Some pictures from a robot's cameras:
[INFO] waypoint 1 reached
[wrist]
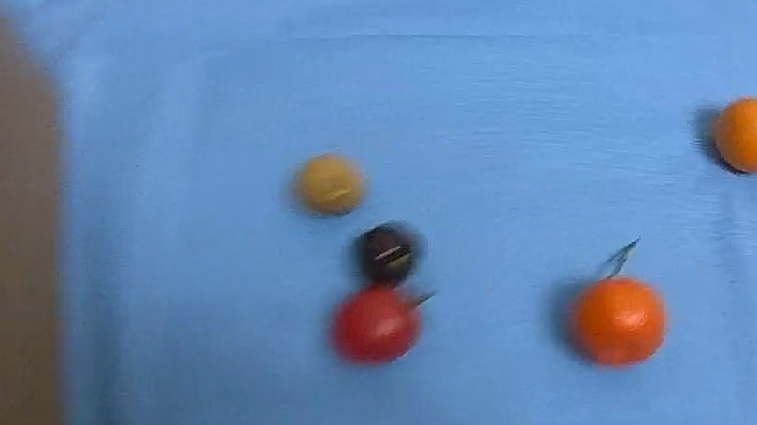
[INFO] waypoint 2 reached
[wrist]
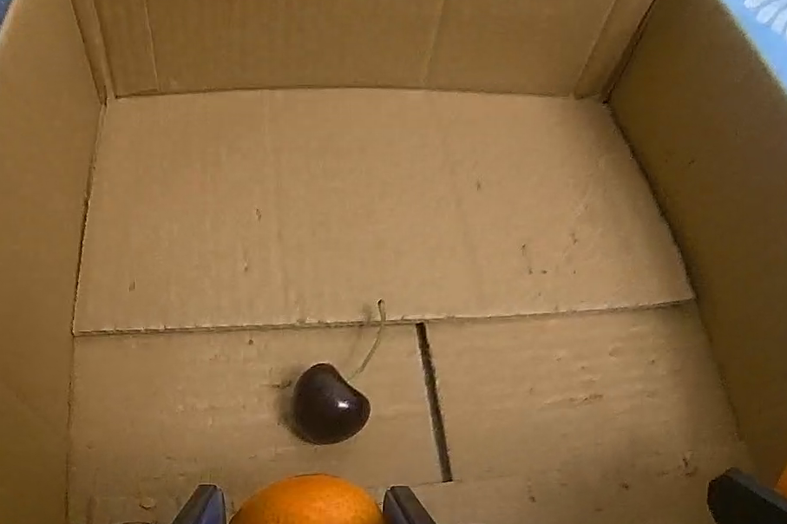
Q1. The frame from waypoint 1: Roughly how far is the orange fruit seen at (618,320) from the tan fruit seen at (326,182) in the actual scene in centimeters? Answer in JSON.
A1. {"result_cm": 13.1}

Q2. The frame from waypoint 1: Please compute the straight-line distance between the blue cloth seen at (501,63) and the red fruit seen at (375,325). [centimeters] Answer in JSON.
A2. {"result_cm": 15.1}

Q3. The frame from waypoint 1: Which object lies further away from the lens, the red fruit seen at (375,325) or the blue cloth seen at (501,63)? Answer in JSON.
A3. {"result": "blue cloth"}

